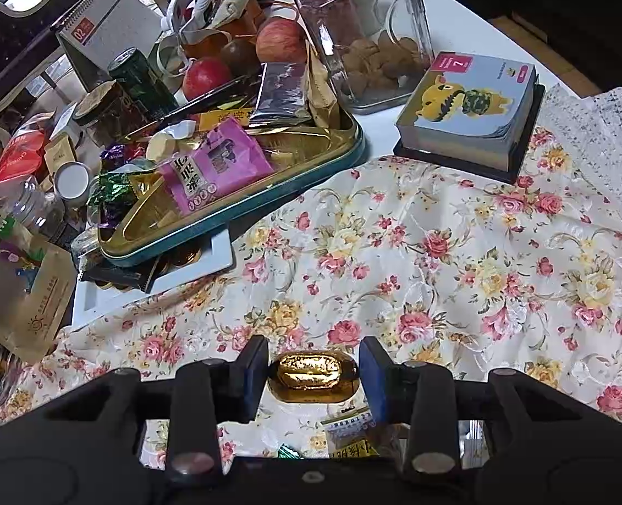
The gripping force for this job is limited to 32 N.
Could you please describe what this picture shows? A black two-fingered gripper is positioned around a shiny gold-wrapped item above a cloth-covered table, with a tray of packets, fruit and various containers further back.
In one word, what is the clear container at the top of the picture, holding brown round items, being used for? Storage
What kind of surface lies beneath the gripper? It is a table covered with a pale cloth printed with flowers.
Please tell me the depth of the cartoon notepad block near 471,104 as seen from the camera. It's 34.2 cm away.
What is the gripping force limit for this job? 32 N
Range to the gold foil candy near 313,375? 12.9 cm.
